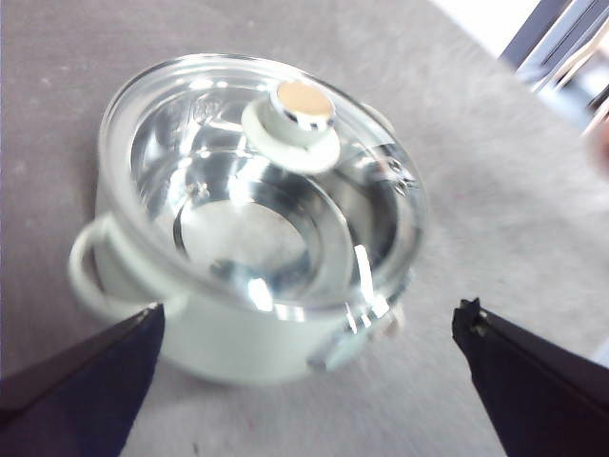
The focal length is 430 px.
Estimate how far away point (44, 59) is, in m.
0.496
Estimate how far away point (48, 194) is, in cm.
39.8
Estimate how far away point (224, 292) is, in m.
0.244
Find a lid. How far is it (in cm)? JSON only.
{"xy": [257, 182], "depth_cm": 42.8}
